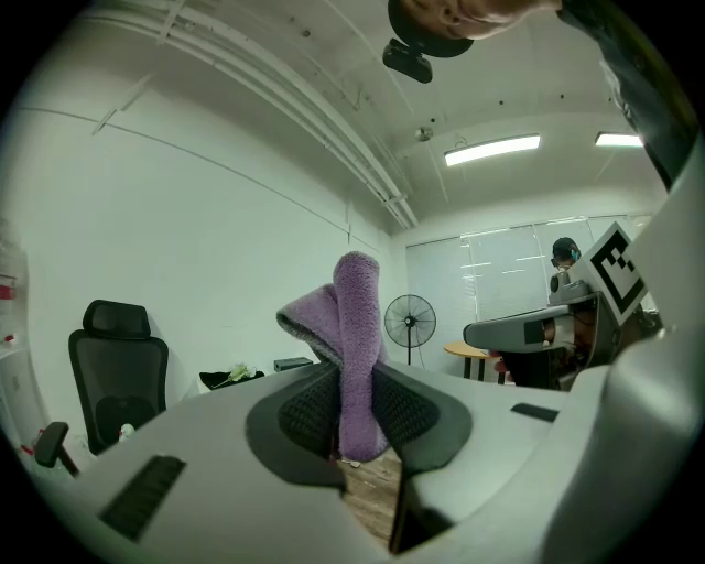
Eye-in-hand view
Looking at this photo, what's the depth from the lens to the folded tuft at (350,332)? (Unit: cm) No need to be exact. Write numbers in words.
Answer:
ten centimetres
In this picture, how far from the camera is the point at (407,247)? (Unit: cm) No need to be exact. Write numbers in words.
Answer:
two hundred seventy-eight centimetres
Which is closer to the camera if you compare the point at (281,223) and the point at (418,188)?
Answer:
the point at (281,223)
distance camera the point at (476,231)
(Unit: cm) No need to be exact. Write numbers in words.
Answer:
two hundred thirteen centimetres
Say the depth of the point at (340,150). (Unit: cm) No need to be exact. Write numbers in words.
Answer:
one hundred thirty-two centimetres
